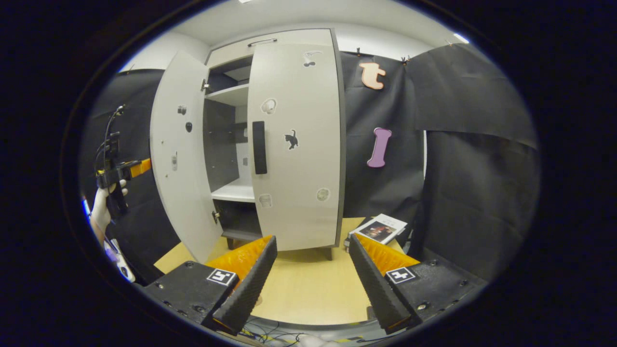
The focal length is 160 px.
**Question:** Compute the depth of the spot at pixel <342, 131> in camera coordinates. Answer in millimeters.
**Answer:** 404 millimeters

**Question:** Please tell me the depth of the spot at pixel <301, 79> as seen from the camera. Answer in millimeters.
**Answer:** 339 millimeters

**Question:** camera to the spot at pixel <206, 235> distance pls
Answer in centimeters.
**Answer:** 45.2 centimeters

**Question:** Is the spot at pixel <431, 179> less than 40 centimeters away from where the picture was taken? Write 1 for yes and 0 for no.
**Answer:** 0

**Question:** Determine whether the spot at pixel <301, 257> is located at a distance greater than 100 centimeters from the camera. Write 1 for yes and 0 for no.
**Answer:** 0

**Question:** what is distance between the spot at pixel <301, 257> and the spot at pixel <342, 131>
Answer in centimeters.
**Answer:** 60.7 centimeters

